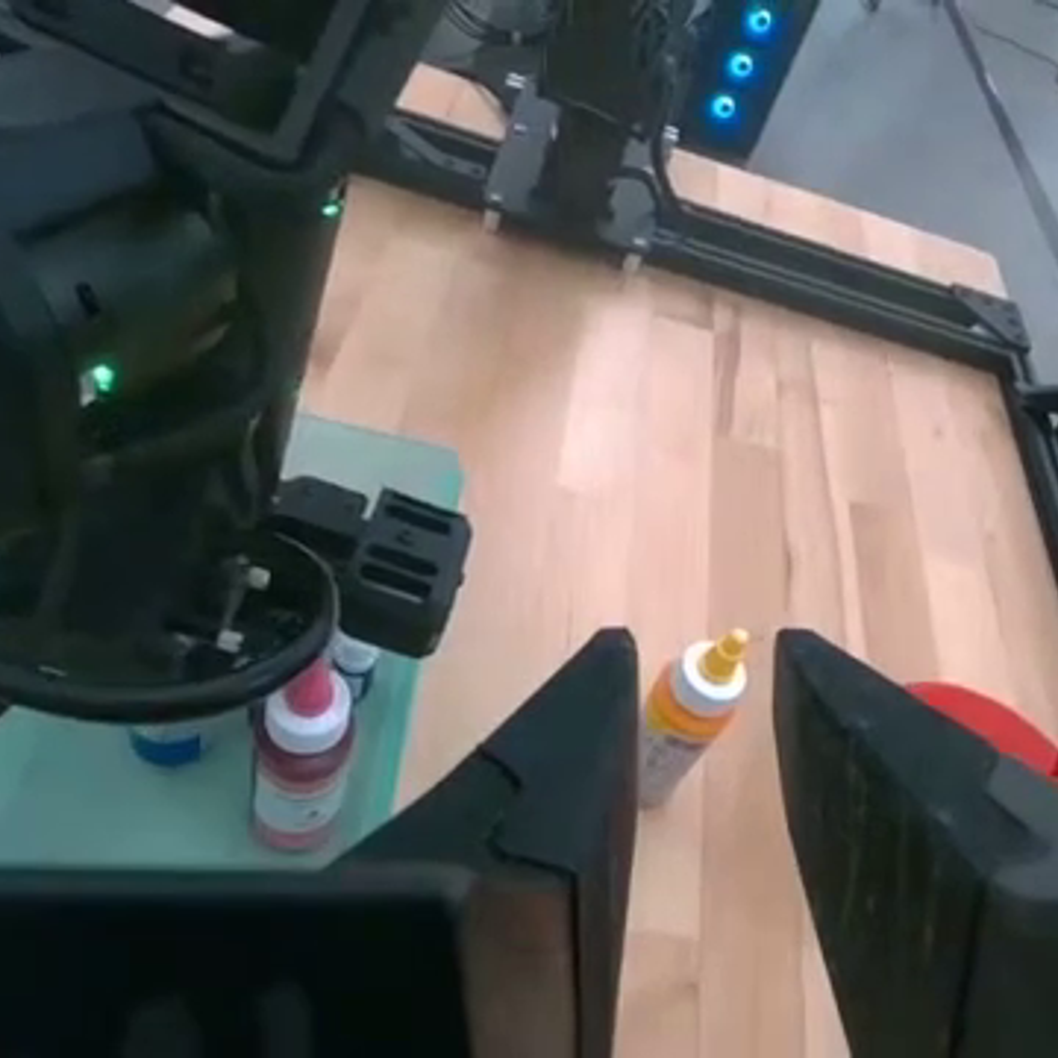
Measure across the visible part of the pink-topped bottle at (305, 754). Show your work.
Physical span ≈ 3.0 cm
Opposite edges: (258, 752), (349, 757)
Apparent span = √((349 - 258)² + (757 - 752)²) = 91 px
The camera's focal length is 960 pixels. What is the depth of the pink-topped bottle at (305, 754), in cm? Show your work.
Distance from the camera = focal length × physical span / apparent span = 960 × 3.0 / 91 = 31.6 cm
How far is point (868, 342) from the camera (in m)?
0.750
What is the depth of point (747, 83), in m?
2.769
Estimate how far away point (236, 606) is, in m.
0.251
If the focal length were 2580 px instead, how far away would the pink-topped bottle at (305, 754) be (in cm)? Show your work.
Distance from the camera = focal length × physical span / apparent span = 2580 × 3.0 / 91 = 85.1 cm
